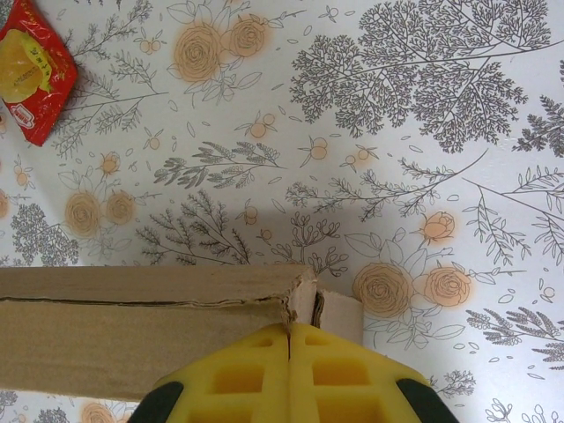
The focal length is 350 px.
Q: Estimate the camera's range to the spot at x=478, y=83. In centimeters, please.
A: ~20.7 cm
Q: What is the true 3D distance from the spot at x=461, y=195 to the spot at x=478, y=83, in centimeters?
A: ~6.9 cm
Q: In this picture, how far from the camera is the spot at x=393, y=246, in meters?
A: ~0.229 m
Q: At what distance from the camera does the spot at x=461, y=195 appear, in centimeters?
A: ~21.5 cm
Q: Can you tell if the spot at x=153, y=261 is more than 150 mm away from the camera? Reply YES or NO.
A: YES
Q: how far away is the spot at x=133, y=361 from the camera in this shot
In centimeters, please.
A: ~12.4 cm
